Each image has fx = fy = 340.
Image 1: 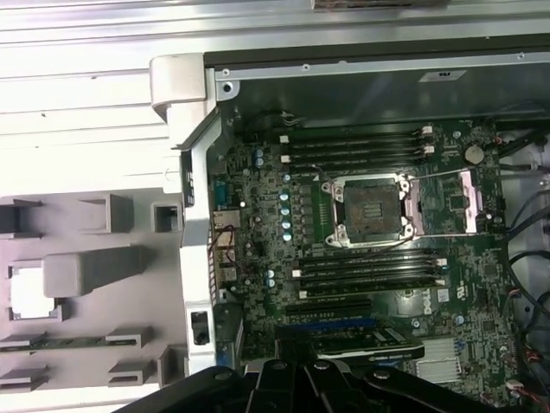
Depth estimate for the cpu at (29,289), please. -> ~34.5 centimetres
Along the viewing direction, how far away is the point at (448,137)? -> ~36.9 centimetres
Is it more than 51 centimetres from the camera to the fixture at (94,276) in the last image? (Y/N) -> N
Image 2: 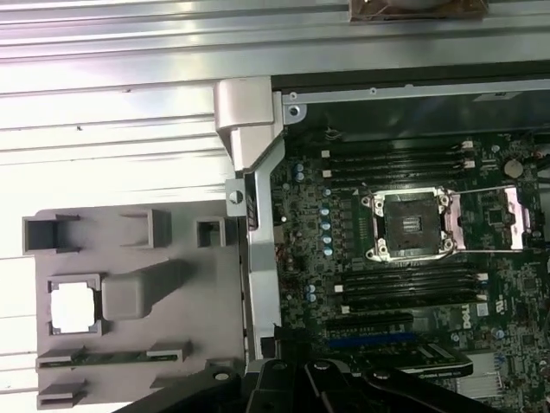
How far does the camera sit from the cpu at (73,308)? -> ~34.4 centimetres
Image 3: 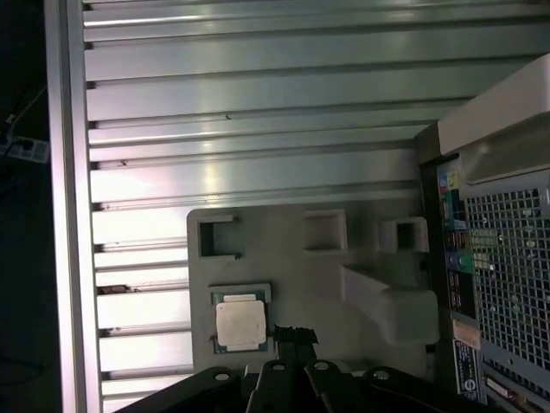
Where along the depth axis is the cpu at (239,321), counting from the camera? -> ~30.0 centimetres
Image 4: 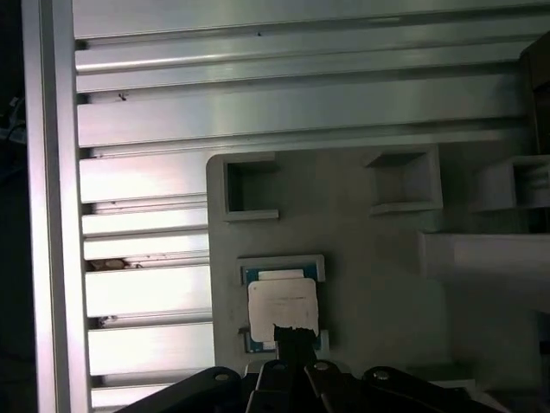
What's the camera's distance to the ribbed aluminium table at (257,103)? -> ~24.3 centimetres
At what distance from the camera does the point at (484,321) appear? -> ~22.7 centimetres
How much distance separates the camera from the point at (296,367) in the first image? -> ~12.3 centimetres
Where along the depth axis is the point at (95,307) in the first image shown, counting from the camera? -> ~35.9 centimetres
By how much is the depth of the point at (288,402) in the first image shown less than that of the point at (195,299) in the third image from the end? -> 27.0 centimetres
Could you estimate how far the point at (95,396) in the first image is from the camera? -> ~35.9 centimetres
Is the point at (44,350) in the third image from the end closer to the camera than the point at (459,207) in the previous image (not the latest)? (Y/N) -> N
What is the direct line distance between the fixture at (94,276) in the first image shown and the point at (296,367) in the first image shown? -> ~18.6 centimetres
